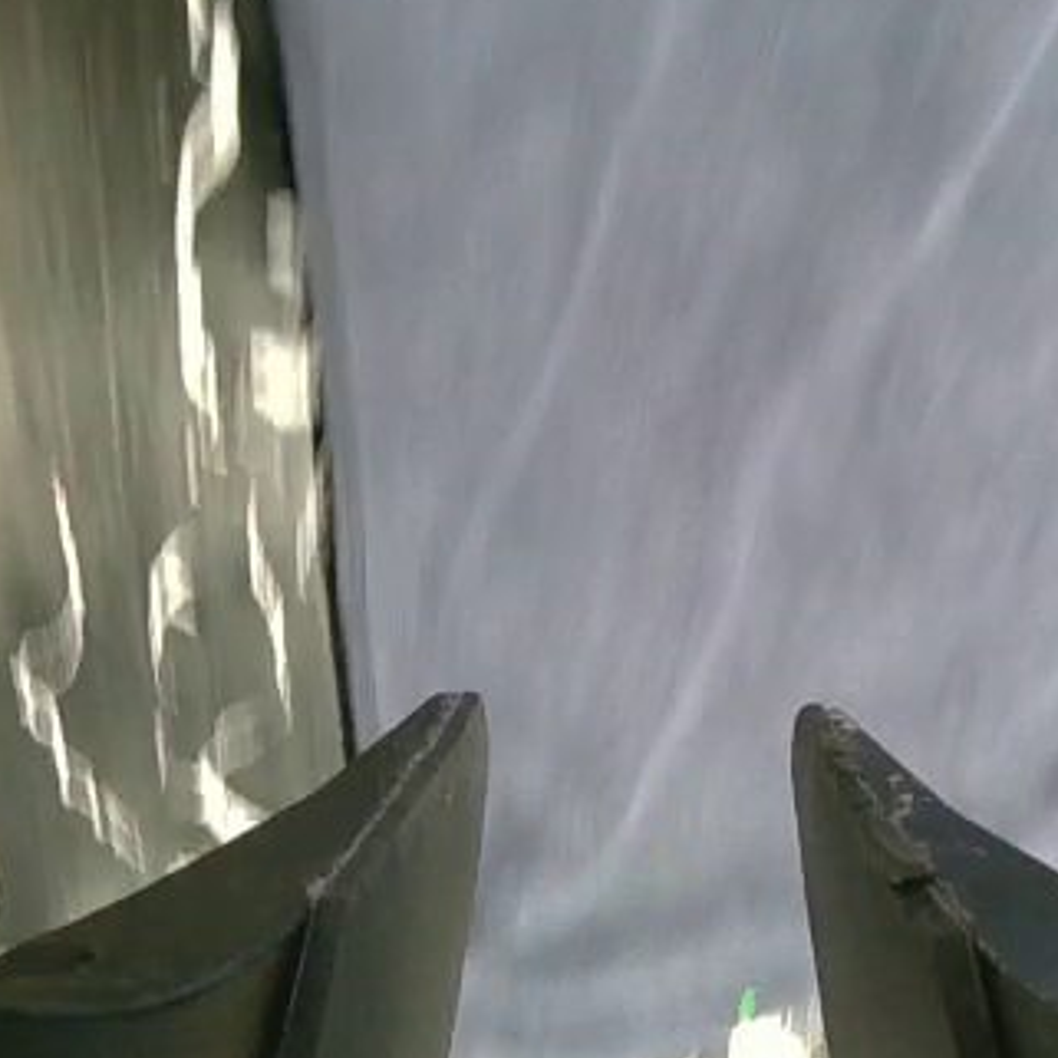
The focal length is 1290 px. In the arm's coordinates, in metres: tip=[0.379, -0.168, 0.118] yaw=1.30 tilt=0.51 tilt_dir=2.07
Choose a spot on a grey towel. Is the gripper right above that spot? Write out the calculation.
Grey towel: pixel (931, 225)
Going straight down, the gripper lands at: (425, 398)
Error right in the image ≈ 0.103 m
Error up in the image ≈ 0.024 m
Image right, in the arm's axes = (cos(yaw), sin(yaw)) = (cos(1.30), sin(1.30)) = (0.267, 0.964)
Image up, in the arm's axes = (-sin(yaw), cos(yaw)) = (-0.964, 0.267)
Move = error right × image right + error up × image up = 0.103 × (0.267, 0.964) + 0.024 × (-0.964, 0.267) = (0.004, 0.106) m
New position = tip + move = (0.379, -0.168) + (0.004, 0.106) = (0.383, -0.062) m
Distance to move = √(0.004² + 0.106²) = 0.106 m
Lined up (within 0.02 m)? 0.106 ≥ 0.02, so no
